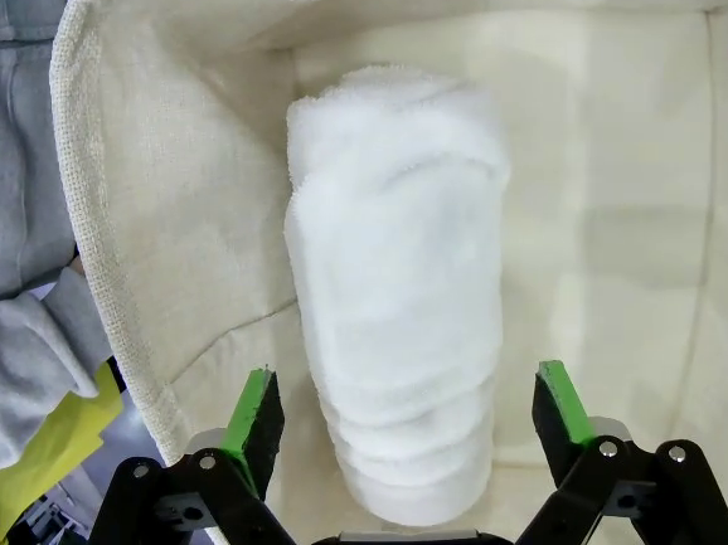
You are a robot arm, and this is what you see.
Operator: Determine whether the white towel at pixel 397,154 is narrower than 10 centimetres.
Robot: yes
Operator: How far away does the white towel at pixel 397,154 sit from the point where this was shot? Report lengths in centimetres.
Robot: about 13.8 centimetres
